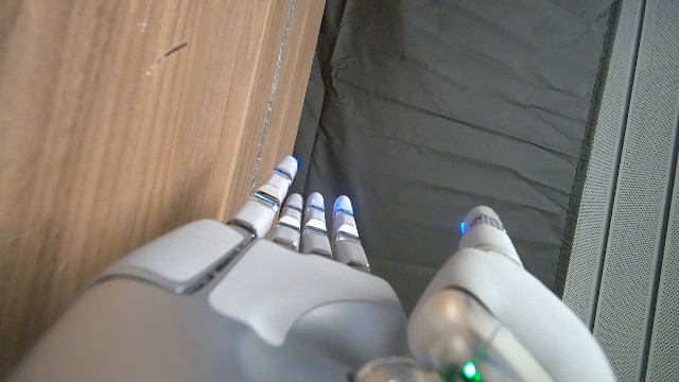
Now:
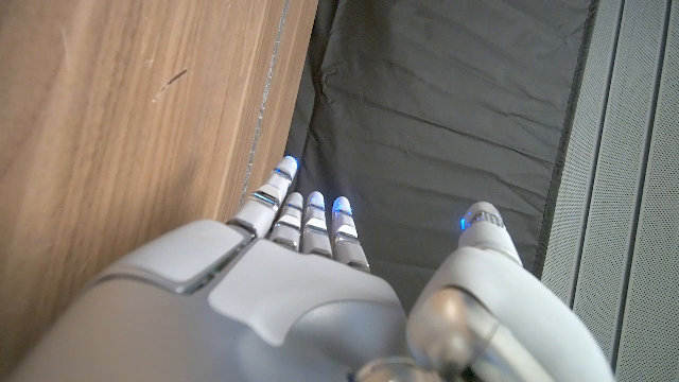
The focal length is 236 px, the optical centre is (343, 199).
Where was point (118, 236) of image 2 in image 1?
[107, 229]
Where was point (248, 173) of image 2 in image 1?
[257, 168]
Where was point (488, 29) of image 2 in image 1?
[506, 17]
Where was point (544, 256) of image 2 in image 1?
[569, 256]
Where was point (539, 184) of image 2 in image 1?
[562, 179]
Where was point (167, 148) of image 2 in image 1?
[165, 131]
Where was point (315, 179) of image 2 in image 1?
[325, 177]
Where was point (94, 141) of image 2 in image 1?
[73, 113]
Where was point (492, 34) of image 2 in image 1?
[510, 22]
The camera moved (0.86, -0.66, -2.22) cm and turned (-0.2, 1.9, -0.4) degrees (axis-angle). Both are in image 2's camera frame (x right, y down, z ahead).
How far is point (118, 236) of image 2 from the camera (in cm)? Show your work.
Same point in image 1: (107, 229)
Lens distortion: small
Without the rotation = (107, 229) rotated by (0.2, -1.9, 0.4) degrees = (91, 227)
Shift in x = 91 - 118 = -27 px
Pixels from centre = 91 - 343 = -252 px
Depth = (focal length × move right - pixels from centre × move ahead) / shift = (236 × 0.86 - (-252) × (-2.22)) / (-27) = (202.96 - 559.44) / (-27) = -356.48 / (-27) = 13.2 cm
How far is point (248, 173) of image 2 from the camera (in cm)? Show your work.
Same point in image 1: (257, 168)
Lens distortion: small
Without the rotation = (257, 168) rotated by (0.2, -1.9, 0.4) degrees = (248, 166)
Shift in y = 166 - 173 = -7 px, too small to triangulate
Estimated depth ≈ 34.8 cm
